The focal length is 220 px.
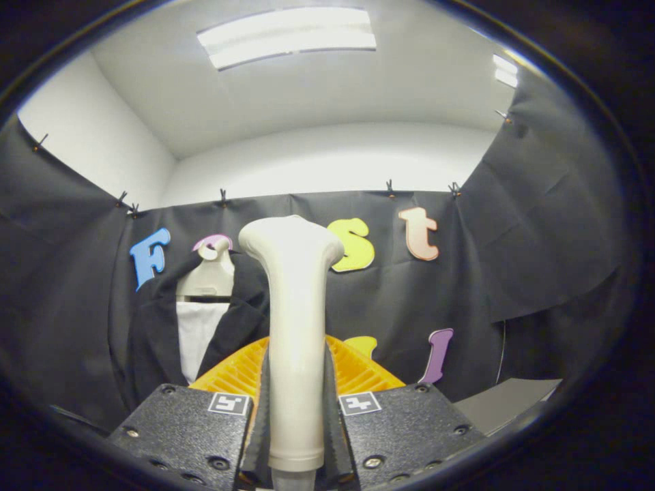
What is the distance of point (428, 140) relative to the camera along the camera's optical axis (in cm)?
170.0

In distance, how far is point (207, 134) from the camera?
5.663 feet

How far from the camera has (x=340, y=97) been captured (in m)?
1.57

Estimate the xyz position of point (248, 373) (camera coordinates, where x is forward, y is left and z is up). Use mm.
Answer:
(87, 37, -74)

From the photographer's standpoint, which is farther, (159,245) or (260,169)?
(260,169)

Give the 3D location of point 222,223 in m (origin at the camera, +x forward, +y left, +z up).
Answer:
(0.969, 0.499, 0.125)

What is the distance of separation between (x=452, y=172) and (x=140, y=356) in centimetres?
209.8

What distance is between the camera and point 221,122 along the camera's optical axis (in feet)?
5.34

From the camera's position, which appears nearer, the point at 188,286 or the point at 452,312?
the point at 188,286

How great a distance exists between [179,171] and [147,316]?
89.70 inches

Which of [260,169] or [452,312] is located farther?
[260,169]

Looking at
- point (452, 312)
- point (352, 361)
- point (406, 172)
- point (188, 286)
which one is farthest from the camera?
point (406, 172)

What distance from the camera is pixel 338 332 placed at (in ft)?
2.36

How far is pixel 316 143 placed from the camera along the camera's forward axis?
5.822 feet

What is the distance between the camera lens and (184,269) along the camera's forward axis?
391 millimetres

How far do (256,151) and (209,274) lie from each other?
1.83m

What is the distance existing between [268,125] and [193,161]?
0.94m

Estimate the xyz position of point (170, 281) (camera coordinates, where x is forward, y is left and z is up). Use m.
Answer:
(0.360, 0.318, -0.084)

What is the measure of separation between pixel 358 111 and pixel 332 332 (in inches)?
83.53

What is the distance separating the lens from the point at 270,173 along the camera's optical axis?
1645 millimetres

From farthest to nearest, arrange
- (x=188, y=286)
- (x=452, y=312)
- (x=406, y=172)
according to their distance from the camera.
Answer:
(x=406, y=172) > (x=452, y=312) > (x=188, y=286)

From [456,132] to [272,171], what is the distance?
2039 millimetres

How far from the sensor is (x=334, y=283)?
0.80m
